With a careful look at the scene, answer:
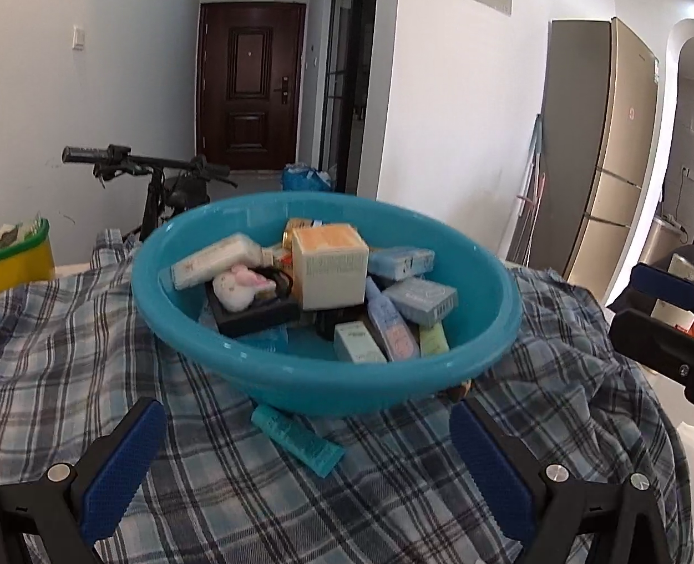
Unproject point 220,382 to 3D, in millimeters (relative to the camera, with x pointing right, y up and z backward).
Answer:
(-106, -85, -266)

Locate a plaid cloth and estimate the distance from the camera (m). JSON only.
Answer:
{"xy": [254, 509], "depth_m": 0.173}

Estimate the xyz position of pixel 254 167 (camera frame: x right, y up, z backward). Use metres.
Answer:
(-1.098, 1.406, -3.889)

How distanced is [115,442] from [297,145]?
163.11 inches

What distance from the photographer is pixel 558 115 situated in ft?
4.68

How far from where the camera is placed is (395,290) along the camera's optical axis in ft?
1.10

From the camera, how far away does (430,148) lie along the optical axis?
1.54m

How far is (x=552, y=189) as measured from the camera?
158.1cm

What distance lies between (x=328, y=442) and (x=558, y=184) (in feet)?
6.11

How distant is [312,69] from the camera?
3.03 metres

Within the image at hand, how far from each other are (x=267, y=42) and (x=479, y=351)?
13.643 ft

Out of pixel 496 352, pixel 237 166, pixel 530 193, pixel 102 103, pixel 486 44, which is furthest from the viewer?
pixel 237 166

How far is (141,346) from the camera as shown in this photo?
25.2 centimetres

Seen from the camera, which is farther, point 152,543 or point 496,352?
point 496,352

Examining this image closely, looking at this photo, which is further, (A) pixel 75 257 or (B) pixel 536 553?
(A) pixel 75 257

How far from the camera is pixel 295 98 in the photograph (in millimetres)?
3578

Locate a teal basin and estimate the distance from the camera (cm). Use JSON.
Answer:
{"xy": [327, 370], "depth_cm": 16.3}

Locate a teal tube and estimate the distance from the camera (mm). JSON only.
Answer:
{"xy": [297, 440], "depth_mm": 219}

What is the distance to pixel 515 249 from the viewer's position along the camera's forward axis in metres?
1.91

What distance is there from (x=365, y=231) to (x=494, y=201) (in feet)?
5.33
